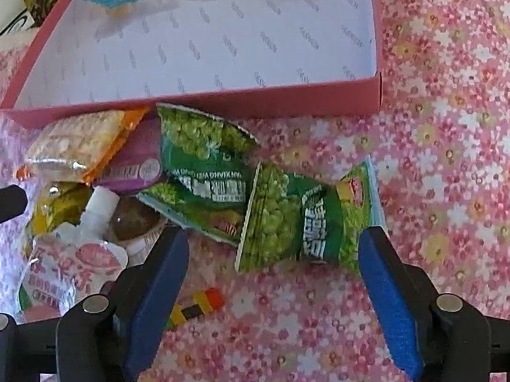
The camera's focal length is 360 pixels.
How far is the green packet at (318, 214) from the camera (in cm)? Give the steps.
Actual size ≈ 6.1 cm
Opposite edges: (246, 213), (383, 215)
Apparent size = √((383 - 246)² + (215 - 213)²) = 137 px
Depth = focal length × actual size / apparent size = 360 × 6.1 / 137 = 16.0 cm
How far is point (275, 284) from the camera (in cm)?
15.7
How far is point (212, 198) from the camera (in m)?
0.16
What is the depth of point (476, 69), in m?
0.18
